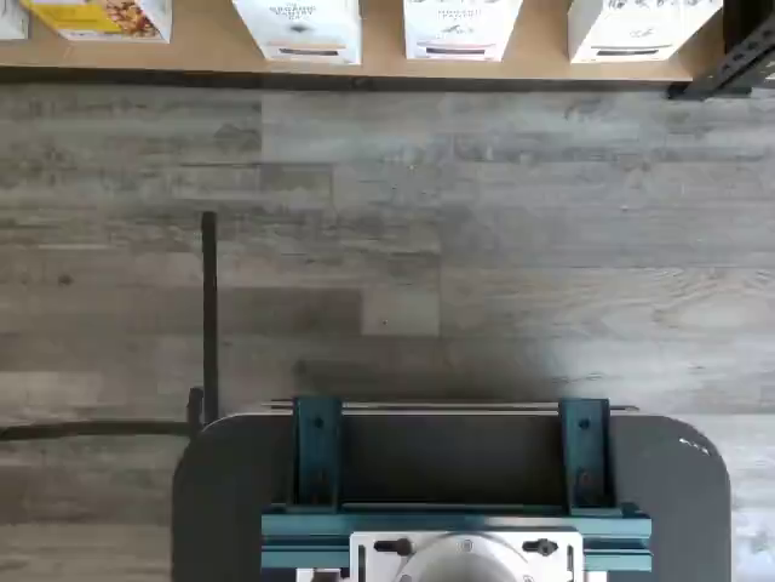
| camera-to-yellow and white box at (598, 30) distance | 80 centimeters |
